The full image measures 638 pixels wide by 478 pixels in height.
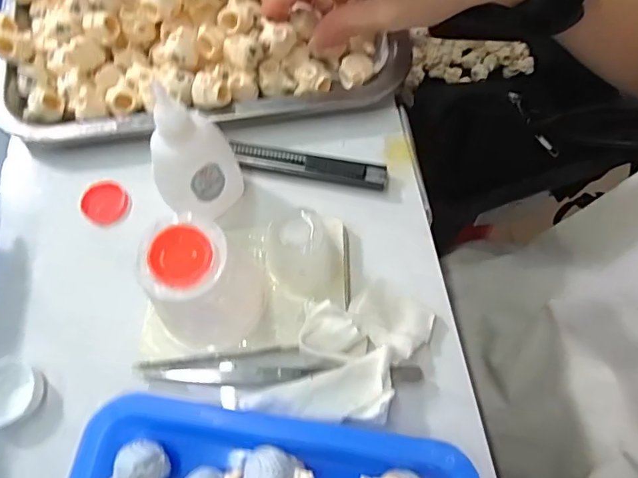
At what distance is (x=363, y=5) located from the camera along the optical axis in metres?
0.279

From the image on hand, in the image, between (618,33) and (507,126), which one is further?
(507,126)

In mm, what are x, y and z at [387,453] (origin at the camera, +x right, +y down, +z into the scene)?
(30, 94, 217)

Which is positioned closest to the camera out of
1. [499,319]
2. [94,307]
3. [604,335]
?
[94,307]

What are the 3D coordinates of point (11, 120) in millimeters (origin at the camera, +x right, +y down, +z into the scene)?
(-186, -72, 302)

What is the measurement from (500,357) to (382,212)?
16.3 centimetres

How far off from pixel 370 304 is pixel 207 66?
179mm

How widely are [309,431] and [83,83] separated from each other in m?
0.245

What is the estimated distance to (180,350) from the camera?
0.822ft

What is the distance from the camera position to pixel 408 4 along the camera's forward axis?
10.51 inches

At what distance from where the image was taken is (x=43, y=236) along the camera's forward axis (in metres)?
0.288

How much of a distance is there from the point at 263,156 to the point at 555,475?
275mm

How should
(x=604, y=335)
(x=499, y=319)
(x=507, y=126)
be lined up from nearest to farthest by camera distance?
(x=604, y=335), (x=499, y=319), (x=507, y=126)

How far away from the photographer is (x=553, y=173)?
488 mm

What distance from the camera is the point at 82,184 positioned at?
0.301 metres

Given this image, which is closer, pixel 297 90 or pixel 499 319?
pixel 297 90

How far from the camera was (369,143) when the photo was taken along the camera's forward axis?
0.312 meters

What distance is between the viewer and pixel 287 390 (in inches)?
9.40

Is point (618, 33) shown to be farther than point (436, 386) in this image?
Yes

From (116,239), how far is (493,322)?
275 mm

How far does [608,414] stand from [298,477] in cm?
20.2

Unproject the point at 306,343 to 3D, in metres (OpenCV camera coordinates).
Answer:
(-0.006, 0.051, 0.244)

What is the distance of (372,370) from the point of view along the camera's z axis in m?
0.238
